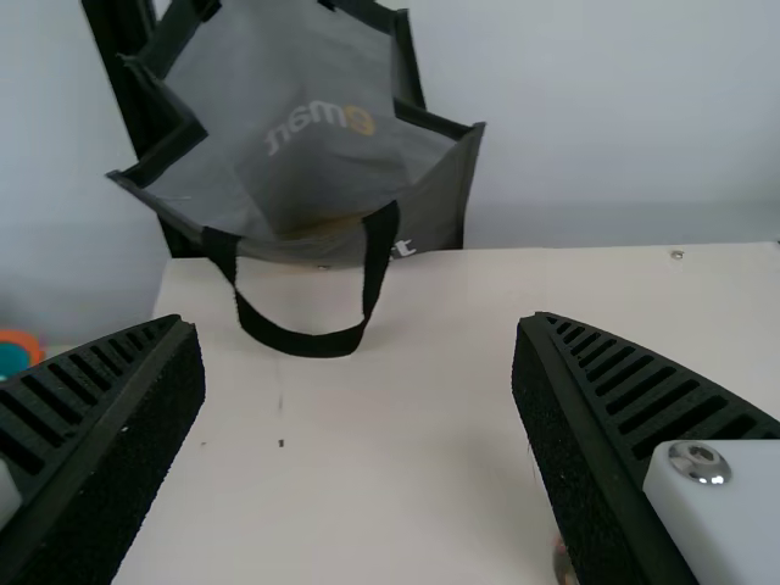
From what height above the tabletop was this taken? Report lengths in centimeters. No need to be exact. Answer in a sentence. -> It's 38 centimetres up.
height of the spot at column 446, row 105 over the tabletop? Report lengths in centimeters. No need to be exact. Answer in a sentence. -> Its height is 8 centimetres.
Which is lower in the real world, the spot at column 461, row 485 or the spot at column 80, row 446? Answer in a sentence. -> It's the spot at column 461, row 485.
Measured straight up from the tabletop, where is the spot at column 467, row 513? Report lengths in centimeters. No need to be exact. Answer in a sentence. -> Its height is 0 centimetres.
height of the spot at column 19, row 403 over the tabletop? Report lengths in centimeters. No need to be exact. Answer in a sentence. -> It's 31 centimetres up.
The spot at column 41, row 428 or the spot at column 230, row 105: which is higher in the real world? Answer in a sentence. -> It's the spot at column 41, row 428.
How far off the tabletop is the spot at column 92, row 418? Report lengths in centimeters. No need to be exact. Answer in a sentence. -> It's 31 centimetres up.
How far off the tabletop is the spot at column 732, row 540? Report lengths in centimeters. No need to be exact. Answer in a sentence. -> Its height is 33 centimetres.
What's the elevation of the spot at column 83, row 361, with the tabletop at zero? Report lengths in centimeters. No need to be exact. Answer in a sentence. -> Its height is 30 centimetres.
